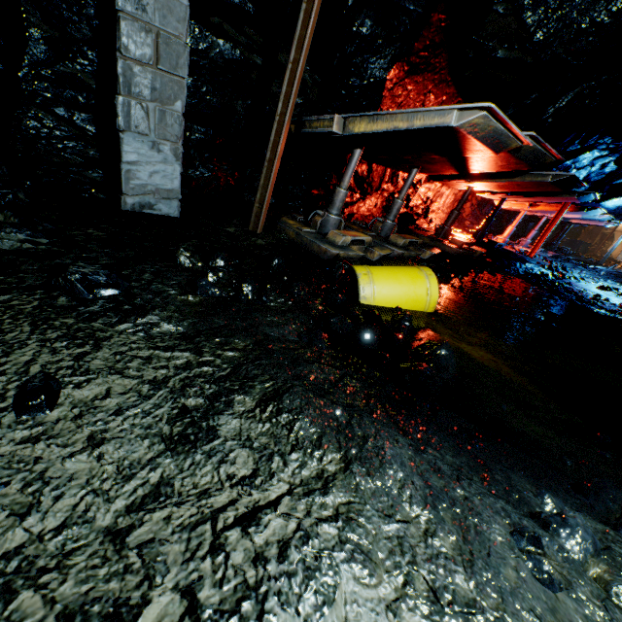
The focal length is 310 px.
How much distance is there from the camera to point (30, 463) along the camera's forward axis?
3.90 ft

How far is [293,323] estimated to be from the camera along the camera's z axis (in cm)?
298

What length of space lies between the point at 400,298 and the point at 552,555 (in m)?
3.18

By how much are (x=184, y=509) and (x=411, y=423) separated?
147 centimetres

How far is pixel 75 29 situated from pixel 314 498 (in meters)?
5.89

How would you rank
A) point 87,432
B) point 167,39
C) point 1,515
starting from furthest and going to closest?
1. point 167,39
2. point 87,432
3. point 1,515

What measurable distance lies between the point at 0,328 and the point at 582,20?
861 centimetres

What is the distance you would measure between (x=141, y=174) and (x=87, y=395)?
380cm

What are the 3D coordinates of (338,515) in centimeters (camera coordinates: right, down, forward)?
(11, 82, 124)

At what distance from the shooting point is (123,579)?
0.93 meters

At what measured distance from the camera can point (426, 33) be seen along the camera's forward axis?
17.6 ft

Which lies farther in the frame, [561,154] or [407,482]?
[561,154]

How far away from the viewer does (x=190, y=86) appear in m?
4.86

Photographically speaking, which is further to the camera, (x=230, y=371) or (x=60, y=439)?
(x=230, y=371)

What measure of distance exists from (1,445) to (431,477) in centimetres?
188

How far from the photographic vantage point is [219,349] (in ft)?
7.34

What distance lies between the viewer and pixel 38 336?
1798 mm

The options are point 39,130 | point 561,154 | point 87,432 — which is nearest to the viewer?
point 87,432

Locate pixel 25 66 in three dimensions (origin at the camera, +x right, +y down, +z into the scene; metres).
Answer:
(-3.56, -3.05, 3.88)

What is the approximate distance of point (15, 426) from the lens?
130 cm

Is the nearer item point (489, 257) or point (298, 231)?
point (298, 231)

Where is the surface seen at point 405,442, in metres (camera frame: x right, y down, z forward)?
(0.53, 0.73, 1.73)

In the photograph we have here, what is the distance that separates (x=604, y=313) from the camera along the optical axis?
6.98 m
